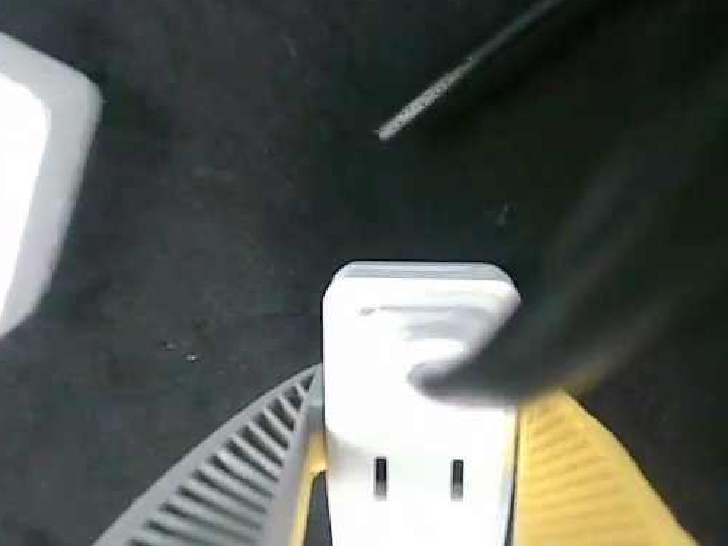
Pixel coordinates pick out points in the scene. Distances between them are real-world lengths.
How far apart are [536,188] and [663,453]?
0.207 feet

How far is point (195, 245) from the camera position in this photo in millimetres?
128

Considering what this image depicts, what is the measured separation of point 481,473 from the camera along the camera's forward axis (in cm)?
11.1

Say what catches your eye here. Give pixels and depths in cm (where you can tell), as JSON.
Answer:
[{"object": "white plug", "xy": [418, 519], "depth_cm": 11.5}, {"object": "black cable", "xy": [637, 248]}]

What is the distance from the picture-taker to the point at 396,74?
0.113 meters

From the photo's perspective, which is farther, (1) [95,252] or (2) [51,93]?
(1) [95,252]

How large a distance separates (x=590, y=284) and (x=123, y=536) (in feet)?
0.290

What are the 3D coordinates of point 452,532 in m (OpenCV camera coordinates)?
(0.015, 0.045, 0.115)

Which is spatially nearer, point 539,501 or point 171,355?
point 539,501

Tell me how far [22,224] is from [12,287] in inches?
0.52

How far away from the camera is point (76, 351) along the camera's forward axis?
0.138 meters

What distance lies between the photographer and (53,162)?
0.349 feet

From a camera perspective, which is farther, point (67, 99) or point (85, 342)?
point (85, 342)

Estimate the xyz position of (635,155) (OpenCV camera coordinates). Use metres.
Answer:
(0.047, -0.020, 0.114)

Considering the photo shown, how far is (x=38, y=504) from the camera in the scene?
15.3 cm

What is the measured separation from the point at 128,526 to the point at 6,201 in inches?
2.14

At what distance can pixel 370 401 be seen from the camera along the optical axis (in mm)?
109

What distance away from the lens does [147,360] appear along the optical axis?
0.137 m
